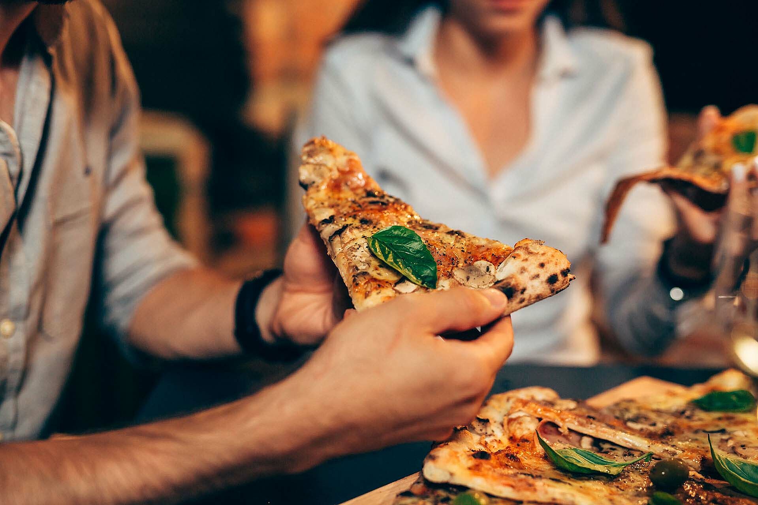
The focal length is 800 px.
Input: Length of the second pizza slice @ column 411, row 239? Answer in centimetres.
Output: 16.7
